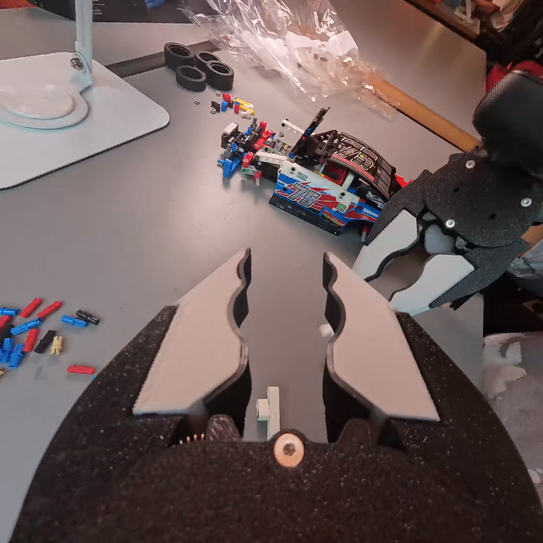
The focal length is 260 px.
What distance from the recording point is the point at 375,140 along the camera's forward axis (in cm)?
50.0

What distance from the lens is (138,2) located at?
45.9 centimetres

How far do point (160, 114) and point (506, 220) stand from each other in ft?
1.288

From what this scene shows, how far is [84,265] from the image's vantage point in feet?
0.759

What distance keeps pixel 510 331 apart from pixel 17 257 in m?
0.638

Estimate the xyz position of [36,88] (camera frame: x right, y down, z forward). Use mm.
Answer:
(-252, -197, 311)

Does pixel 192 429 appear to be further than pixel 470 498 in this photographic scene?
Yes

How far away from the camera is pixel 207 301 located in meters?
0.098

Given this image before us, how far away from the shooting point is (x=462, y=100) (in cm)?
70.2

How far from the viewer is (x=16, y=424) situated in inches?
6.58

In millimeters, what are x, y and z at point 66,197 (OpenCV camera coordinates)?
(-189, -68, 262)

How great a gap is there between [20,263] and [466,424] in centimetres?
29.2

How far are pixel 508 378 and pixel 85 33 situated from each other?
0.578m

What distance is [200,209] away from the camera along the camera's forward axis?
29.8 centimetres

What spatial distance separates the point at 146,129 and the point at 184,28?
0.336 m

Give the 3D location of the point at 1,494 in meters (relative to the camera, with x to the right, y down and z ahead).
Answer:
(-0.147, 0.122, 0.150)

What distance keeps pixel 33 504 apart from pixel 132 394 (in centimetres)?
2.3

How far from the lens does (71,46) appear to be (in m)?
0.390

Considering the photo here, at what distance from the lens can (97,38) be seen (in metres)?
0.419

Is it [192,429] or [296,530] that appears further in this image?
[192,429]
